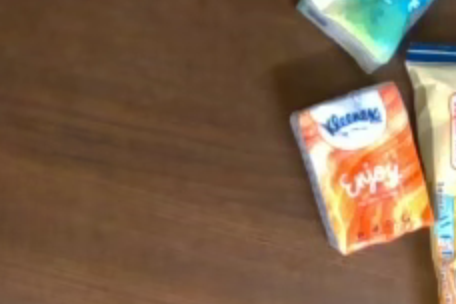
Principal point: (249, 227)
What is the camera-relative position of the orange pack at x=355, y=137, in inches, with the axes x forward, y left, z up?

(12.2, -2.0, 1.7)

